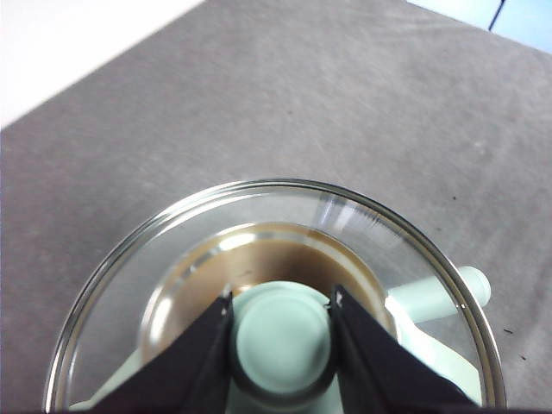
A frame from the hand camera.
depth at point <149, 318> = 14.3 cm.
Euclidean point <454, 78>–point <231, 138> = 35.6 cm.
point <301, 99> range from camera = 56.1 cm.
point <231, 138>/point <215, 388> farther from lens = Point <231, 138>.
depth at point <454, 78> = 59.8 cm.
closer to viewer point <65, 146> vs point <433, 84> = Point <65, 146>.
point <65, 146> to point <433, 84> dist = 51.9 cm.
